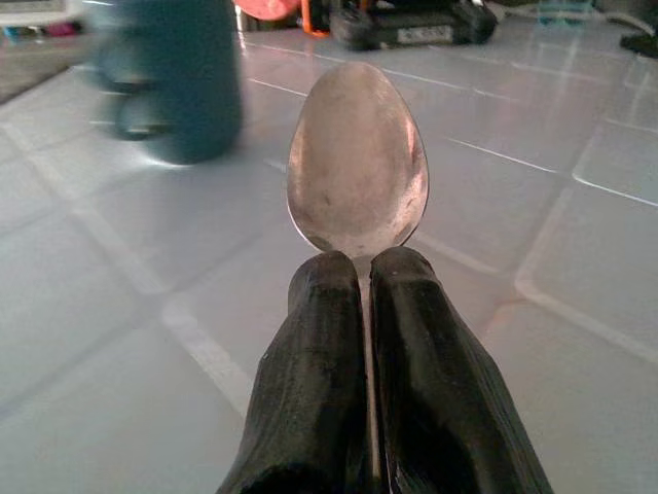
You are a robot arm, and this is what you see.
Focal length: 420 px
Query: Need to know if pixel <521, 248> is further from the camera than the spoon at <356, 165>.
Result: yes
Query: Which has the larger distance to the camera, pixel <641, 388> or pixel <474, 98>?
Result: My answer is pixel <474, 98>.
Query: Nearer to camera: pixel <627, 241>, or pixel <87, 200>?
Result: The nearer one is pixel <627, 241>.
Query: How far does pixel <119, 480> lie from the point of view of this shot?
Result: Somewhere near 10.1 cm.
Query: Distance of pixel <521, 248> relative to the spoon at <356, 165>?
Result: The distance is about 8.9 cm.
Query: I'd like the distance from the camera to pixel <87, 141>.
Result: It's about 31.0 cm away.
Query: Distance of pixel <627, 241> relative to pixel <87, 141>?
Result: Just about 34.3 cm.
